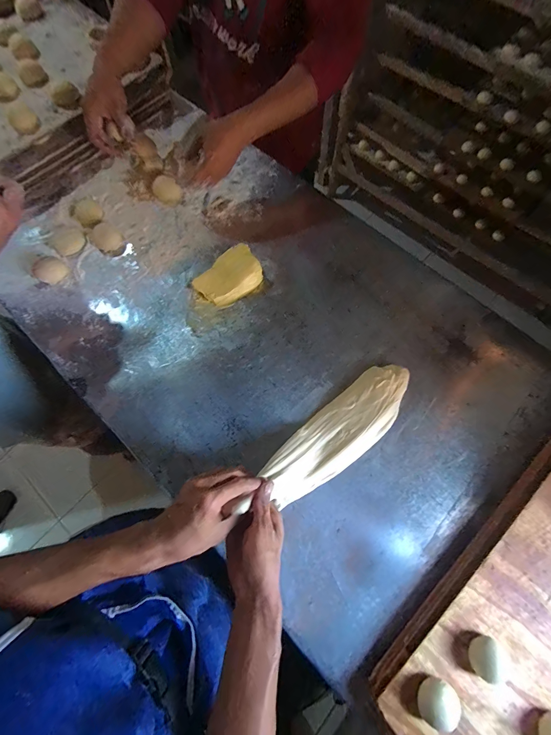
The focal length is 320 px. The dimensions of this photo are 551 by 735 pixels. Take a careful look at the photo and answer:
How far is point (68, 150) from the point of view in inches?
28.06

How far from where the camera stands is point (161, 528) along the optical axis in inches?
14.14

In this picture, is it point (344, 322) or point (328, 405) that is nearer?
point (328, 405)

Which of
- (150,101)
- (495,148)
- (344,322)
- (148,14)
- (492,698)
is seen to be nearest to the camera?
(492,698)

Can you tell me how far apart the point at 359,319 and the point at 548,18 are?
130.9 cm

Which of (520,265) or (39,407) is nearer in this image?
(39,407)

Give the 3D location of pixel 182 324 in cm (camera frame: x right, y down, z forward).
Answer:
(-17.5, -8.0, 59.5)

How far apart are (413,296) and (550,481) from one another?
364 millimetres

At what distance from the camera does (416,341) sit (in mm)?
579

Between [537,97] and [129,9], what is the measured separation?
1.352 metres

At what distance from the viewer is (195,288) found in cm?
60.6

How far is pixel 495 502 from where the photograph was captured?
48.0cm

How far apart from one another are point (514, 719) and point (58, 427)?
0.993 m

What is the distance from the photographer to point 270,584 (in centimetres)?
35.3

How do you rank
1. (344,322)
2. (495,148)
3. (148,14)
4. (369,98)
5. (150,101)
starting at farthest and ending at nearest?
1. (369,98)
2. (495,148)
3. (150,101)
4. (148,14)
5. (344,322)

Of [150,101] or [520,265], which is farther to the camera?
[520,265]

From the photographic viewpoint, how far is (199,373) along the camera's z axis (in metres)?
0.549

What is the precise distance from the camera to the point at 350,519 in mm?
475

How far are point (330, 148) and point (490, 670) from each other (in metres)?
2.061

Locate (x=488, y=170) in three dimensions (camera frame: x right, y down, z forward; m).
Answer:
(0.908, -0.838, 1.348)

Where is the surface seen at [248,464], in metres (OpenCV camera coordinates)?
(-0.042, 0.153, 0.497)

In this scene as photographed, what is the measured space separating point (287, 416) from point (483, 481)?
32.3cm

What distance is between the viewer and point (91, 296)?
0.616m
